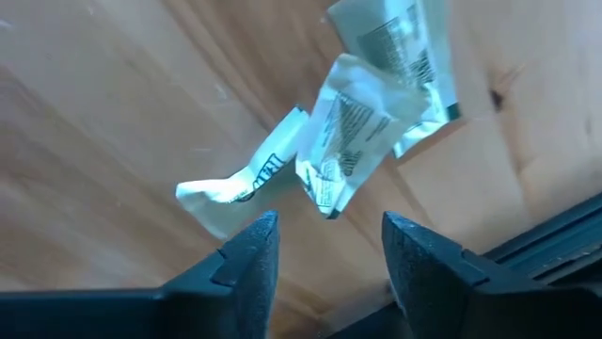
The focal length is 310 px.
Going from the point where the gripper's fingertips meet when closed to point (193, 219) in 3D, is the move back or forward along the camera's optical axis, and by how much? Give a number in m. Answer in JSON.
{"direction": "forward", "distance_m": 0.025}

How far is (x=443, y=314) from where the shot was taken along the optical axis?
6.8cm

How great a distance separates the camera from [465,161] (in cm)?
13.9

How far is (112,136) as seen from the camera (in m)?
0.109

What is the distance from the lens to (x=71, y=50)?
92 millimetres

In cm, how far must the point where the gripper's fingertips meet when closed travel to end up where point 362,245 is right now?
5.7

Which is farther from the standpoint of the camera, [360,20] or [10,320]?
[360,20]

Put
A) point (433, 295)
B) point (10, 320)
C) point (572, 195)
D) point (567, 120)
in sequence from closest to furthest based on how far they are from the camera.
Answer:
1. point (10, 320)
2. point (433, 295)
3. point (567, 120)
4. point (572, 195)

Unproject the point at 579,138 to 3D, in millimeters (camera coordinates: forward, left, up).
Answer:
(142, -129, 15)

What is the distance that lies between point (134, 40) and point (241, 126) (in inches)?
1.68

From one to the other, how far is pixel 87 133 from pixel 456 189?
0.516 ft

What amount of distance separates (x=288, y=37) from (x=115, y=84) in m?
0.059

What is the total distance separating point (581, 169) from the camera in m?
0.153

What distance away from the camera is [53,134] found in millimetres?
105

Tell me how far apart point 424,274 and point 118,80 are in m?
0.109

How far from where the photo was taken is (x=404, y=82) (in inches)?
4.34

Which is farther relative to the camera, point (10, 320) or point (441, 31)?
point (441, 31)

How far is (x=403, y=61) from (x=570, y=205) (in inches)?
5.50

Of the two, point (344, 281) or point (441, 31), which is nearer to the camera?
point (441, 31)

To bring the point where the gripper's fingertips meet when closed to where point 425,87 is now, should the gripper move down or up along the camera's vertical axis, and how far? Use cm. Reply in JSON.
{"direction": "up", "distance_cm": 5.0}

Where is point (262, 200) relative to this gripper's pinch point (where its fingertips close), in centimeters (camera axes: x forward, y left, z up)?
(2.4, 2.9, 0.6)

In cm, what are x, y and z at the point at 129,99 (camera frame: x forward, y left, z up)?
(10.3, 6.0, 2.5)

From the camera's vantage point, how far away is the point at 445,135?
0.130 m

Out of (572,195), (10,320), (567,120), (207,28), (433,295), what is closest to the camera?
(10,320)

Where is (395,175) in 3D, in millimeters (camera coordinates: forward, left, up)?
(138, -40, -2)

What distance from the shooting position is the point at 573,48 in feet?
0.386

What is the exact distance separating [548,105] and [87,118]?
0.182m
